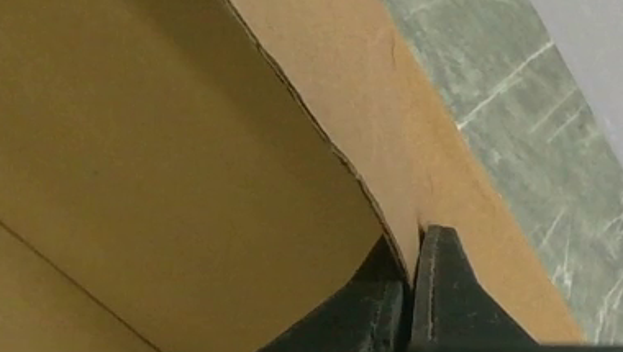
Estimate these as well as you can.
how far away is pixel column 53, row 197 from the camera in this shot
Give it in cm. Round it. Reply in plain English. 24 centimeters.
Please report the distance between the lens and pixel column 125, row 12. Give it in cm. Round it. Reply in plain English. Roughly 18 centimeters.
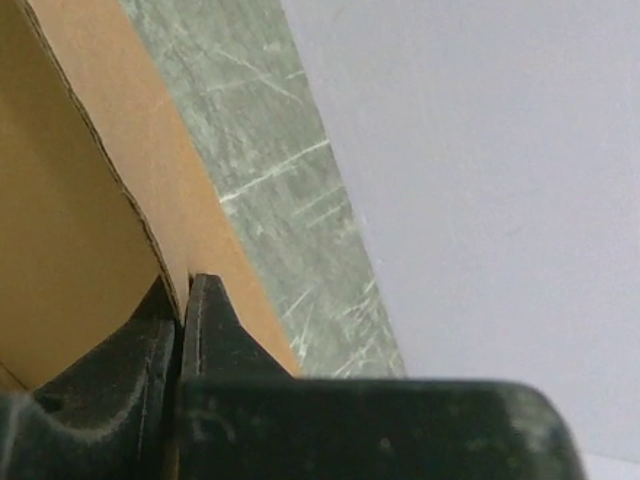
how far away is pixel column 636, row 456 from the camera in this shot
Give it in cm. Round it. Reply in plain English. 67 centimeters.
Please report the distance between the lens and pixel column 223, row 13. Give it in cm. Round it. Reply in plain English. Roughly 44 centimeters.
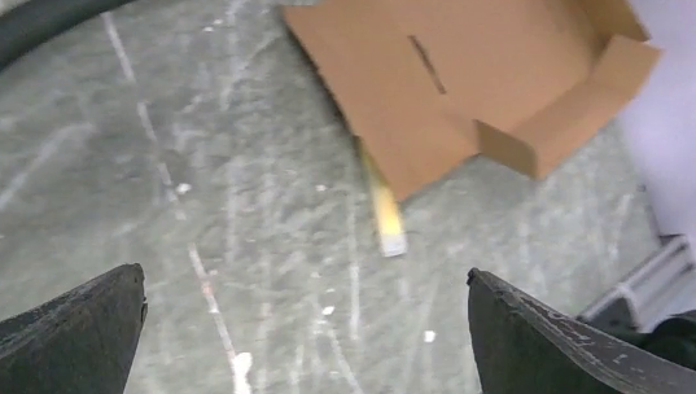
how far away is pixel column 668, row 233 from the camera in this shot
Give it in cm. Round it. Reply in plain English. 78 centimeters.
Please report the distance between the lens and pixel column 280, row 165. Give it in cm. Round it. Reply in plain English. Roughly 42 centimeters.
